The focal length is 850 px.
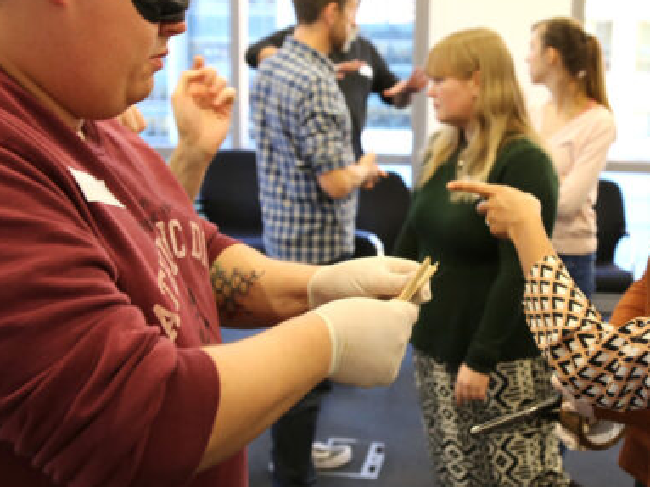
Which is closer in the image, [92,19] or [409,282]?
[92,19]

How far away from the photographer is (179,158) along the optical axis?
5.40ft

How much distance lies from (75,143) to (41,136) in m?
0.07

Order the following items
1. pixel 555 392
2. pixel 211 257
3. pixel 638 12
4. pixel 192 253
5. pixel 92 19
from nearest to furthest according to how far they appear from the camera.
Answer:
pixel 92 19 → pixel 192 253 → pixel 211 257 → pixel 555 392 → pixel 638 12

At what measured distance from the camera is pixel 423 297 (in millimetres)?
1277

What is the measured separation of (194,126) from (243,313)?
425 millimetres

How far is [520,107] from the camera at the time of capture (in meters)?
2.33

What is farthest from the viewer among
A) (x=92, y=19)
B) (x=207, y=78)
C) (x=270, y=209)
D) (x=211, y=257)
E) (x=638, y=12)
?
(x=638, y=12)

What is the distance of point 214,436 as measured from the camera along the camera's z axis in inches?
31.8

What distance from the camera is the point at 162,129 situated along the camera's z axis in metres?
6.52

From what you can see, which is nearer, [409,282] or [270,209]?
[409,282]

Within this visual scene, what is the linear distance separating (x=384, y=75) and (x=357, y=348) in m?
3.20

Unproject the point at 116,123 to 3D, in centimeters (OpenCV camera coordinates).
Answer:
(-29, -17, 121)

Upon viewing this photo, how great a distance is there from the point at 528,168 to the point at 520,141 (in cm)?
10

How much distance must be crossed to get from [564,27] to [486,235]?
1.31 m

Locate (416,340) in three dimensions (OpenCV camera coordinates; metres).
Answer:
(0.26, 0.28, 2.41)

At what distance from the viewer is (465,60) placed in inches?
92.4

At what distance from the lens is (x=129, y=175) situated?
1.06 metres

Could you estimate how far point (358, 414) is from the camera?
3.97m

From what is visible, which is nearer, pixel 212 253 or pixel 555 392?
pixel 212 253

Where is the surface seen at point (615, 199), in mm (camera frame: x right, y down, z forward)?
(1586, -242, 4513)

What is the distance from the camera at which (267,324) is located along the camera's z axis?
141cm

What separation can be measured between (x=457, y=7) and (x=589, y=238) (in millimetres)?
2759
